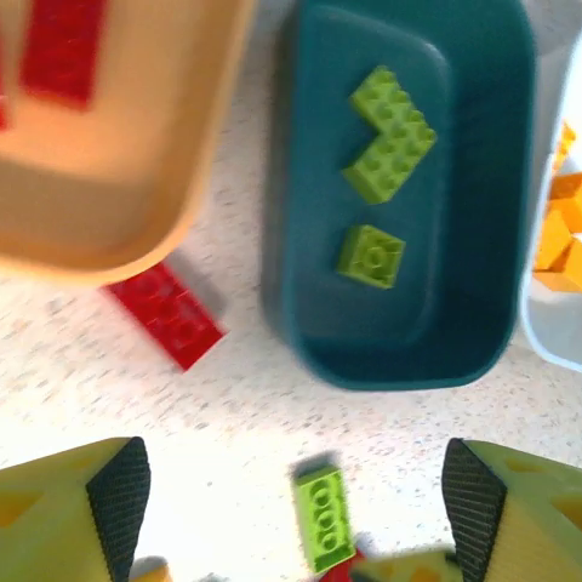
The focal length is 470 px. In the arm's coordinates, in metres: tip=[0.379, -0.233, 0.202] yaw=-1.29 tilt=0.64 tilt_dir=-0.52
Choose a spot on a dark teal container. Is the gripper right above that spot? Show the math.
Dark teal container: pixel (437, 330)
Going straight down, the gripper lands at: (138, 339)
Gap right in the picture ≈ 0.193 m
Gap up in the picture ≈ -0.004 m
Picture right, in the arm's axes = (cos(yaw), sin(yaw)) = (cos(-1.29), sin(-1.29)) = (0.277, -0.961)
Picture up, in the arm's axes = (-sin(yaw), cos(yaw)) = (0.961, 0.277)
Move = gap right × picture right + gap up × picture up = 0.193 × (0.277, -0.961) + (-0.004) × (0.961, 0.277) = (0.050, -0.187) m
Target = tip + move = (0.379, -0.233) + (0.050, -0.187) = (0.429, -0.420) m
Distance to move = √(0.050² + (-0.187)²) = 0.194 m
Lined up (within 0.02 m)? 0.194 ≥ 0.02, so no
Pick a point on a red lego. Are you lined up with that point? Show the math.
Red lego: pixel (153, 296)
Going straight down, the gripper lands at: (138, 339)
Gap right in the picture ≈ 0.004 m
Gap up in the picture ≈ 0.025 m
Picture right, in the arm's axes = (cos(yaw), sin(yaw)) = (cos(-1.29), sin(-1.29)) = (0.277, -0.961)
Picture up, in the arm's axes = (-sin(yaw), cos(yaw)) = (0.961, 0.277)
Move = gap right × picture right + gap up × picture up = 0.004 × (0.277, -0.961) + 0.025 × (0.961, 0.277) = (0.025, 0.003) m
Target = tip + move = (0.379, -0.233) + (0.025, 0.003) = (0.404, -0.230) m
Distance to move = √(0.025² + 0.003²) = 0.025 m
Lined up (within 0.02 m)? 0.025 ≥ 0.02, so no
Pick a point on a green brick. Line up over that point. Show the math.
Green brick: pixel (371, 254)
Going straight down, the gripper lands at: (138, 339)
Gap right in the picture ≈ 0.139 m
Gap up in the picture ≈ 0.048 m
Picture right, in the arm's axes = (cos(yaw), sin(yaw)) = (cos(-1.29), sin(-1.29)) = (0.277, -0.961)
Picture up, in the arm's axes = (-sin(yaw), cos(yaw)) = (0.961, 0.277)
Move = gap right × picture right + gap up × picture up = 0.139 × (0.277, -0.961) + 0.048 × (0.961, 0.277) = (0.085, -0.120) m
Target = tip + move = (0.379, -0.233) + (0.085, -0.120) = (0.464, -0.353) m
Distance to move = √(0.085² + (-0.120)²) = 0.147 m
Lined up already (within 0.02 m)? 0.147 ≥ 0.02, so no
